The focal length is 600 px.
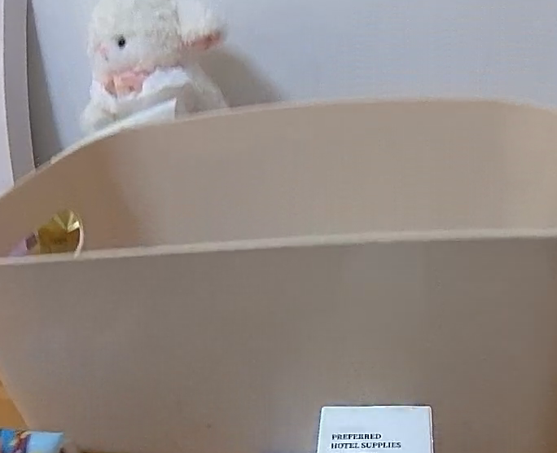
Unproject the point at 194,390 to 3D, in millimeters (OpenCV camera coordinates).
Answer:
(-33, 61, 225)

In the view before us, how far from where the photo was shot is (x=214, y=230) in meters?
0.42

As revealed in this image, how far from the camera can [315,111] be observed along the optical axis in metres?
0.37

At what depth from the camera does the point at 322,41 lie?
0.62m

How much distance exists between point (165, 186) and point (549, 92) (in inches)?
15.07

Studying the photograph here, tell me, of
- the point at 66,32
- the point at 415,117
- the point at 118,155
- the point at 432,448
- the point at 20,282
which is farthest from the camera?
the point at 66,32

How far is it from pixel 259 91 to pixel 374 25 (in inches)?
5.80

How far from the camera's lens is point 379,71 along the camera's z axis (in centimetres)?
61.3

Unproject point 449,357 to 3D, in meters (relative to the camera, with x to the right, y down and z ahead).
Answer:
(0.057, 0.043, 0.194)

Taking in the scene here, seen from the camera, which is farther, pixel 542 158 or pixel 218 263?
pixel 542 158

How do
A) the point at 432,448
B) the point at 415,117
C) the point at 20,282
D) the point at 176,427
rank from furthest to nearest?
the point at 415,117
the point at 176,427
the point at 20,282
the point at 432,448

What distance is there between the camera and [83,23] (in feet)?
2.32

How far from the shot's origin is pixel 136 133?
399 mm

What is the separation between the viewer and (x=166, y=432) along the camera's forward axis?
242mm

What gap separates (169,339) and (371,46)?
0.47 metres

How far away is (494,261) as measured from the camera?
174 mm

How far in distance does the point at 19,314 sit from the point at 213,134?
0.20 metres

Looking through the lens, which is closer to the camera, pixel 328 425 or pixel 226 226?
pixel 328 425

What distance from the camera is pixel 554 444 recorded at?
0.705 feet

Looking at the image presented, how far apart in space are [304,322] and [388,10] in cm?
47.3

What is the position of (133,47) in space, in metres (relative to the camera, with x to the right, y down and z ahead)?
(-0.145, -0.180, 0.577)

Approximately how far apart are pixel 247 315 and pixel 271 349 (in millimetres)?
16

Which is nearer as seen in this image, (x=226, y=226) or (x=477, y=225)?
(x=477, y=225)
